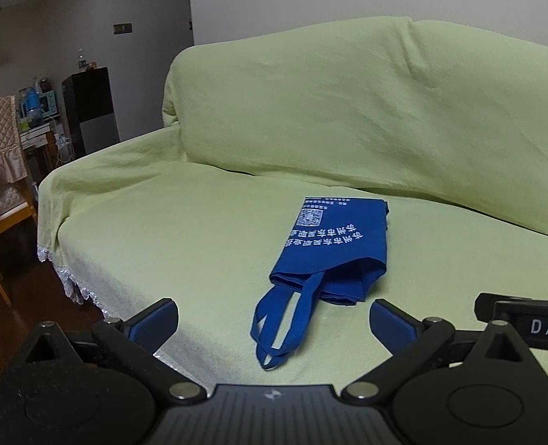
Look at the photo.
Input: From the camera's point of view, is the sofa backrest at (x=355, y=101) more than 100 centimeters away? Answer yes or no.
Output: No
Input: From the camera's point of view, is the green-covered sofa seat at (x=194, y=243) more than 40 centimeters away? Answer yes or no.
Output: Yes
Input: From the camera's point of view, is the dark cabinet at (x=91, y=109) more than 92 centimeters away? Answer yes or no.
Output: Yes
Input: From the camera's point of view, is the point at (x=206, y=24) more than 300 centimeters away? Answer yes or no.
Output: No
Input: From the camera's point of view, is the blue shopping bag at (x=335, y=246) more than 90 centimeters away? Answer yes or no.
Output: No
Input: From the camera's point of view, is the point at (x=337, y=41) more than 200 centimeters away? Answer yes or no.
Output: No
